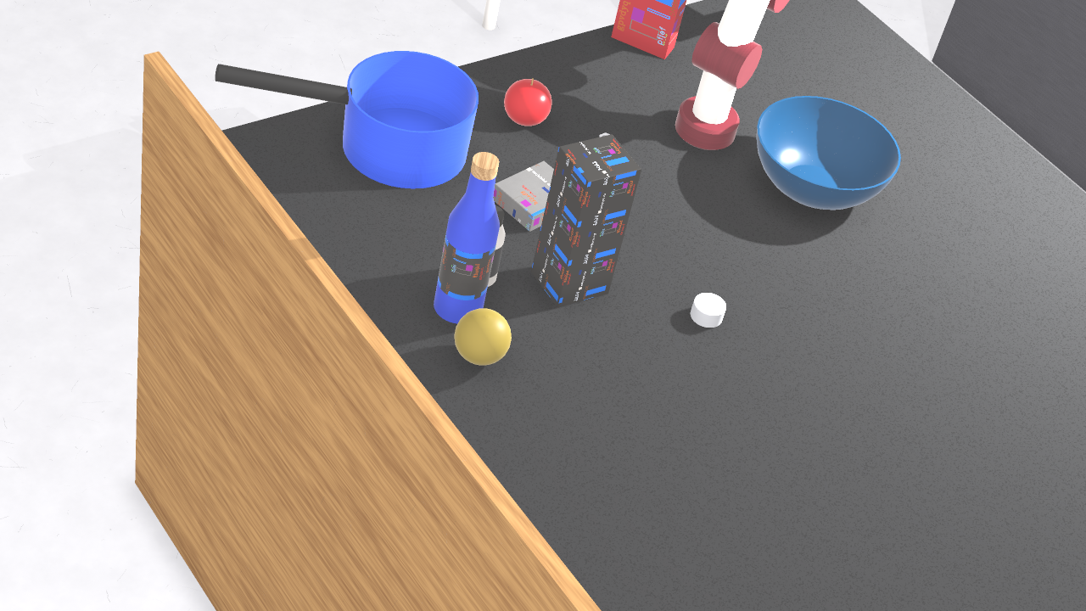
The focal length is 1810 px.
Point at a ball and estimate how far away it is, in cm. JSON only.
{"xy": [483, 336], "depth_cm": 208.6}
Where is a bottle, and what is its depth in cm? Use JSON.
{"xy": [469, 244], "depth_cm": 208.8}
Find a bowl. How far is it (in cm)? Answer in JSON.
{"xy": [825, 152], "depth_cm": 252.1}
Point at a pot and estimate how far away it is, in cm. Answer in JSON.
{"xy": [395, 103], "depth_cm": 244.3}
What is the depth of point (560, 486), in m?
2.018
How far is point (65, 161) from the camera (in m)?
3.264
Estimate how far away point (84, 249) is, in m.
3.111
